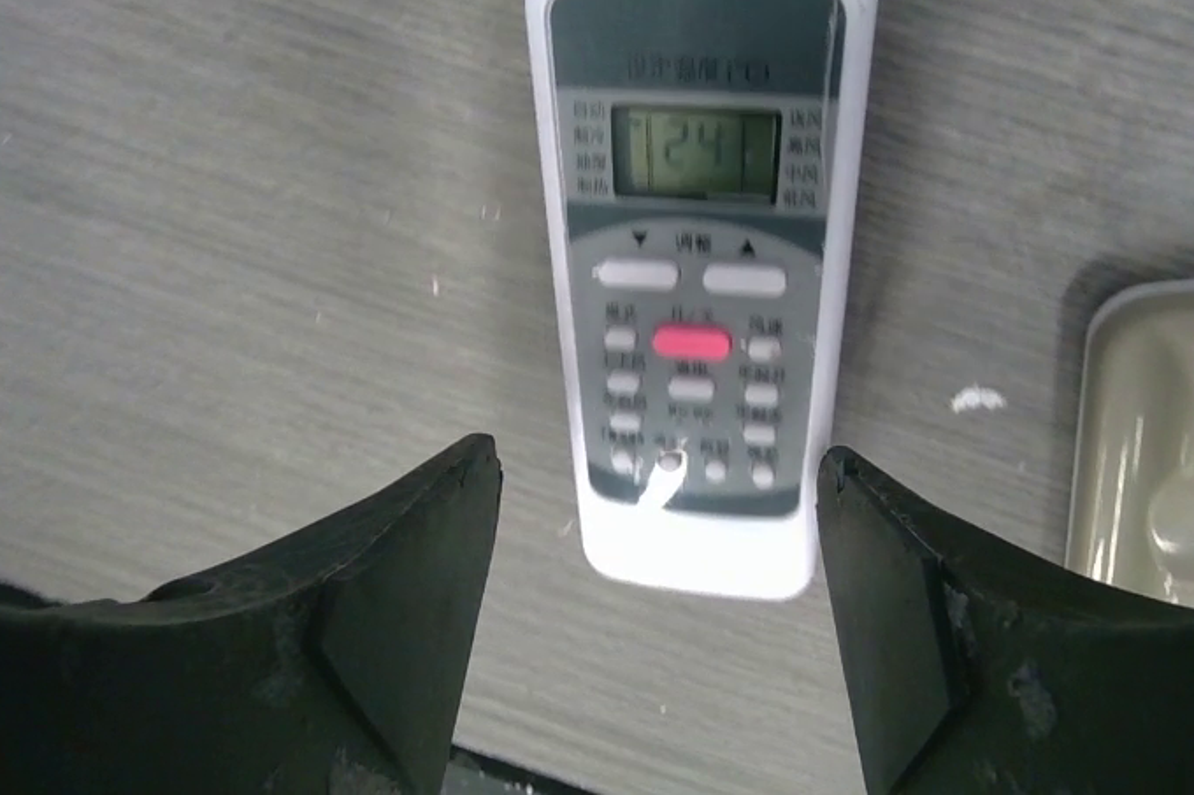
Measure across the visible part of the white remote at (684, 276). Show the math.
Physical size ≈ 5.3 cm
Edges: (555, 276), (847, 276)
Size in pixels = 847 - 555 = 292 px
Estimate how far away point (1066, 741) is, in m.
0.058
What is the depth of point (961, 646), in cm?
7.6
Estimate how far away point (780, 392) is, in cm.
14.4
